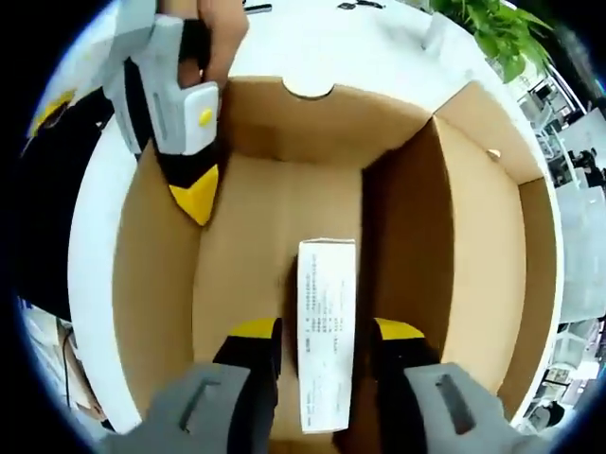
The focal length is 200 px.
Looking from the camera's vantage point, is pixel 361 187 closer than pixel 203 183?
No

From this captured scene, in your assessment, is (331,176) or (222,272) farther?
(331,176)

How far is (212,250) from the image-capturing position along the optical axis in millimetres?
149

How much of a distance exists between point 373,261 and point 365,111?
114mm

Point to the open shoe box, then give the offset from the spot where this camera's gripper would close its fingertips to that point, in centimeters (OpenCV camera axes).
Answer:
(151, 284), offset (-11.5, -2.2, -3.9)

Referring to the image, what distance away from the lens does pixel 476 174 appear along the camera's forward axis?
0.298 ft

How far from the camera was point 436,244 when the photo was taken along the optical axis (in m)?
0.088

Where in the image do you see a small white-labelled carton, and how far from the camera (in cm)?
(327, 331), 8.5 cm

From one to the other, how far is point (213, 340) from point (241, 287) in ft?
0.193

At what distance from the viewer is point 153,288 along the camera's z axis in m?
0.090

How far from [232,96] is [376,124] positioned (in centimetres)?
9.4

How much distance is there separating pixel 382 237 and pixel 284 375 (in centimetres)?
14.4

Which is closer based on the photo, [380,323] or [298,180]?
[380,323]

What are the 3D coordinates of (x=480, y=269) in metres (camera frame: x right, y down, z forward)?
(0.086, 0.020, 0.079)

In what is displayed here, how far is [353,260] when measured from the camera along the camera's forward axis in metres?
0.093

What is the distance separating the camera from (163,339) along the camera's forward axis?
0.307 feet

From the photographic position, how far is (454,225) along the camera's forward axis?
0.077 m

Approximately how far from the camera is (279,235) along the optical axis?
15.9cm

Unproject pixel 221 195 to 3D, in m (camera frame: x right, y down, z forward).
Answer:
(-0.085, -0.031, 0.159)
